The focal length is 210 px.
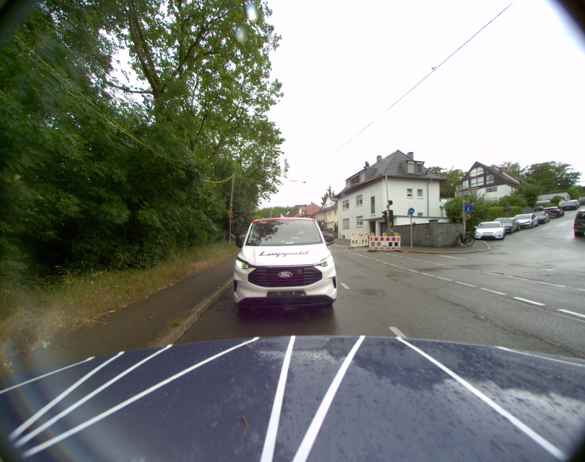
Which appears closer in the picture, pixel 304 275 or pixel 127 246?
pixel 304 275

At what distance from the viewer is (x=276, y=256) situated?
3902mm

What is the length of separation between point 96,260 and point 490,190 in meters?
76.0

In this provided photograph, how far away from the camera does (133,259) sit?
21.9 ft

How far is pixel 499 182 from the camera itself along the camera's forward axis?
157 ft

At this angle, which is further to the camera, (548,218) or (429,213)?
(548,218)

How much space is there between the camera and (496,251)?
12.7 meters

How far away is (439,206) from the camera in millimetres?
25378

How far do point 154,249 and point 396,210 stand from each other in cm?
2411

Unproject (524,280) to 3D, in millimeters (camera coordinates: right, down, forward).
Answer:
(6944, 1427, 6185)

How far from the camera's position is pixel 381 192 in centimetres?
2412

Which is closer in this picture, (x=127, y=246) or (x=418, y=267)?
(x=127, y=246)

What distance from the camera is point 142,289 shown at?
15.0 ft

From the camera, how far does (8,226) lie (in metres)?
3.34

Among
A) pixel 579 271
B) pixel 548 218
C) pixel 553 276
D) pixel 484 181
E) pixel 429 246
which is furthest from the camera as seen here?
pixel 484 181

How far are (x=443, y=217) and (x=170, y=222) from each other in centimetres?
2469

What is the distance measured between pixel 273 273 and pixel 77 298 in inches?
138

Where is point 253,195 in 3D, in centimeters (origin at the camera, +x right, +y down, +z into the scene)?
(-585, -561, 3013)

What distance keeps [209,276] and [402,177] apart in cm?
2404

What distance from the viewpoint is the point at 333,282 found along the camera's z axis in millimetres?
3630

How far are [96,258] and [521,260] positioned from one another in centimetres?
1609

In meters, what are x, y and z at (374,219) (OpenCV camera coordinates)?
(9.36, -1.63, 23.94)

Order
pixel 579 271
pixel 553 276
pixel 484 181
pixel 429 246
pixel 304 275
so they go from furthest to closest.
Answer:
pixel 484 181, pixel 429 246, pixel 579 271, pixel 553 276, pixel 304 275
